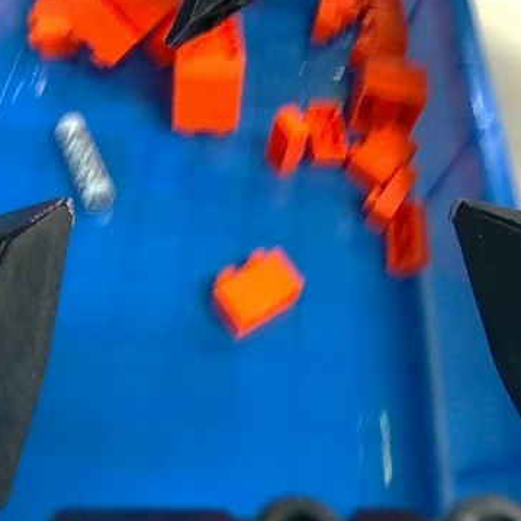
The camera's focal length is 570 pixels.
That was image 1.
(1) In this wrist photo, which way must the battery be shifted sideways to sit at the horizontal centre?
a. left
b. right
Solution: b
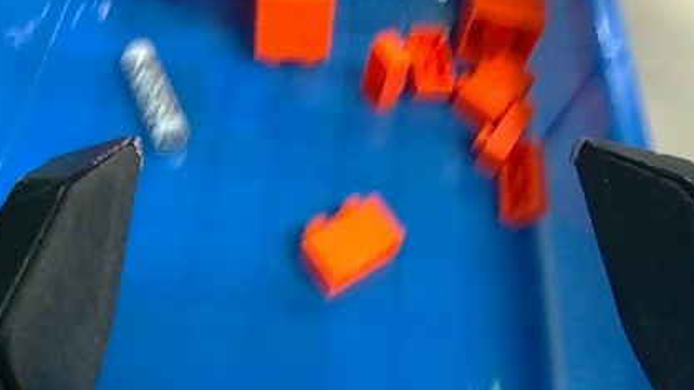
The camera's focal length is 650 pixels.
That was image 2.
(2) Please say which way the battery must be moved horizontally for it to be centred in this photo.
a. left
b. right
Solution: b
